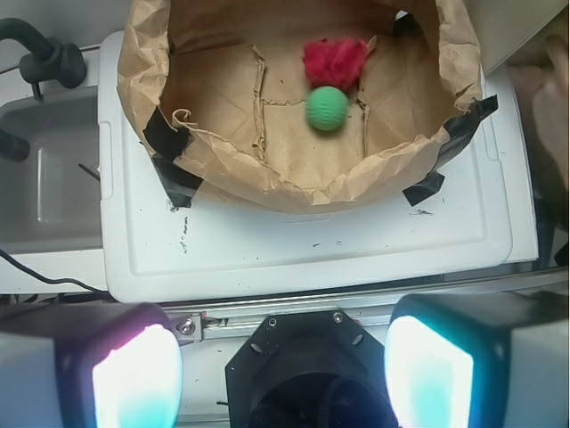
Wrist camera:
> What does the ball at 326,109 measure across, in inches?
1.6 in
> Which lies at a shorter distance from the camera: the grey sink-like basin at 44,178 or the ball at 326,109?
The ball
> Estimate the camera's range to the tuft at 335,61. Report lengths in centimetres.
26.1 cm
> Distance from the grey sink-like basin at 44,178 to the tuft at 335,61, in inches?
13.0 in
